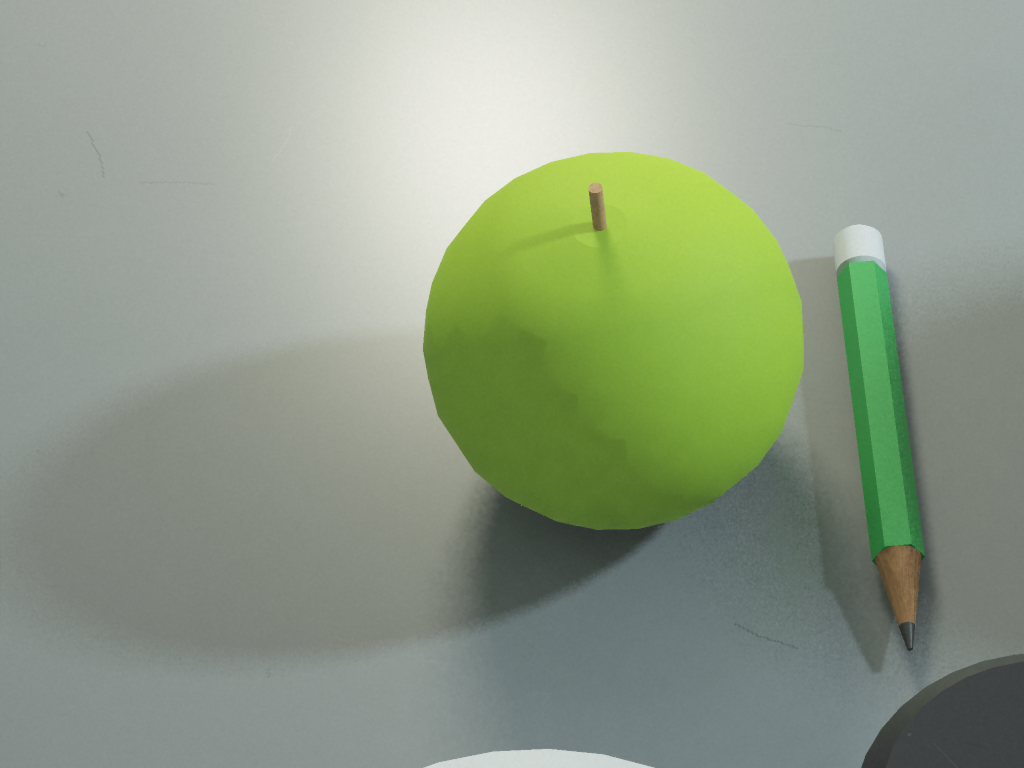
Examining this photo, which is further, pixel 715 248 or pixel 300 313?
pixel 300 313

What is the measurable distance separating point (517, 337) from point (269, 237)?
0.366ft

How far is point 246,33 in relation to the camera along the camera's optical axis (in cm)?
79.0

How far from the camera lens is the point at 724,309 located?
2.155ft

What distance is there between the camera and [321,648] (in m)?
0.688

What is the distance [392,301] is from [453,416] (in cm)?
7.2

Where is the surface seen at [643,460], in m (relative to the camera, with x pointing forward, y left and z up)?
(0.658, -0.023, -0.014)

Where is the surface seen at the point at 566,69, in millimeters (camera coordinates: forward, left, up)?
(774, -11, 66)

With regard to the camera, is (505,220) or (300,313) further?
(300,313)

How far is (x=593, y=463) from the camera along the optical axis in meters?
0.659

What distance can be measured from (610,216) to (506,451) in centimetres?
4.6

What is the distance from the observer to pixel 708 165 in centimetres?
75.3

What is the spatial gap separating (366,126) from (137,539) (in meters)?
0.111

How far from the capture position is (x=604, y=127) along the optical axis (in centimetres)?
76.3

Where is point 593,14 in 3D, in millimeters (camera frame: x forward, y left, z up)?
(783, -17, 78)

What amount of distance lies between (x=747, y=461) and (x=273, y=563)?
0.310 feet

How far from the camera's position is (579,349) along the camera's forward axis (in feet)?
2.137

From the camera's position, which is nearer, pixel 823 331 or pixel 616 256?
pixel 616 256

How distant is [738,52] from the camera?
2.533ft

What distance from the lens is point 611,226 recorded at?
66.0 cm

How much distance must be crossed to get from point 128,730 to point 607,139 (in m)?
0.166
